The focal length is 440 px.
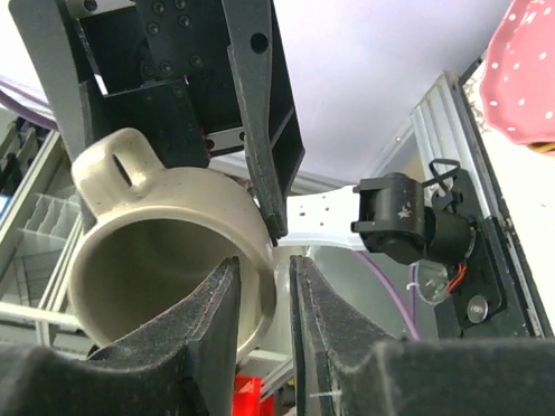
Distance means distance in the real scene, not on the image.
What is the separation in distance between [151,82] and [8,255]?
226.4 centimetres

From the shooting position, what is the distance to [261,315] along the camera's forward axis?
0.143 metres

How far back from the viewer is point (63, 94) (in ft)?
0.607

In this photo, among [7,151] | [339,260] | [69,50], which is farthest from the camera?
[7,151]

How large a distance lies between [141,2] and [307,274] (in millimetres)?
149

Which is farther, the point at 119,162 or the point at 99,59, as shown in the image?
the point at 99,59

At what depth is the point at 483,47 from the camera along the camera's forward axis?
2.104 feet

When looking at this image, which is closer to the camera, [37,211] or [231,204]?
[231,204]

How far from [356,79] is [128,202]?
62.8 centimetres

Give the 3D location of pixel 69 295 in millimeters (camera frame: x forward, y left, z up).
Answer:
(140, 66, -28)

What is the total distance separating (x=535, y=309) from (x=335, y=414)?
446mm

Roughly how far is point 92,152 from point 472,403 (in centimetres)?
12.7

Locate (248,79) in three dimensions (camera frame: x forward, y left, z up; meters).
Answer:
(0.179, 0.012, 0.052)

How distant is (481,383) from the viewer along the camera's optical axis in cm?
3.1

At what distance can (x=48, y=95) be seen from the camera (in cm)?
18.5

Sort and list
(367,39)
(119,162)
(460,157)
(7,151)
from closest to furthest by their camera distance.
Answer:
1. (119,162)
2. (460,157)
3. (367,39)
4. (7,151)

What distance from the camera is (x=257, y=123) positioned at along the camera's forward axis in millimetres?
175

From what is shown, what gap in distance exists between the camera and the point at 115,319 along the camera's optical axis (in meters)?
0.152

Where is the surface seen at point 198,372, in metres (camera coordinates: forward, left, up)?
(0.082, 0.015, -0.031)

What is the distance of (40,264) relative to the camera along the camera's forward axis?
7.197 ft

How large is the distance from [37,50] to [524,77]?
436 millimetres

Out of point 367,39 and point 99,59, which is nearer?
point 99,59

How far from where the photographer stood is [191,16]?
7.88 inches
